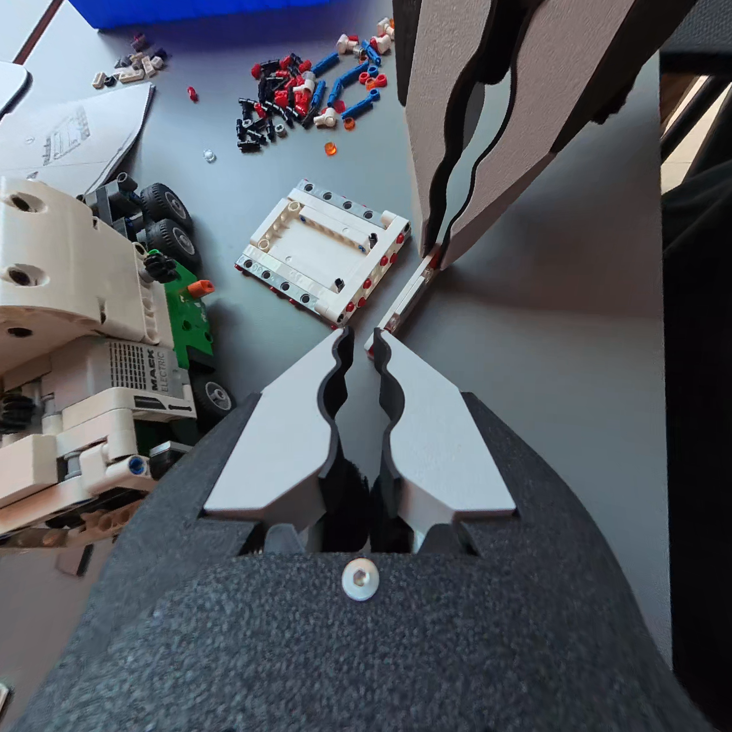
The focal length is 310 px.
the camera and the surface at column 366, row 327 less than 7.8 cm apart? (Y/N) N
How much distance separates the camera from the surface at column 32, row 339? 10.5 cm, roughly.
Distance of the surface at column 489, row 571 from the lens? Estimated at 5.1 cm.
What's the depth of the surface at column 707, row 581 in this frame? 11.8 cm from the camera.
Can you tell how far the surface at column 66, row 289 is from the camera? Depth: 10.3 cm.
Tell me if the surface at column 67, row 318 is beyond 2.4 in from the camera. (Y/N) Y
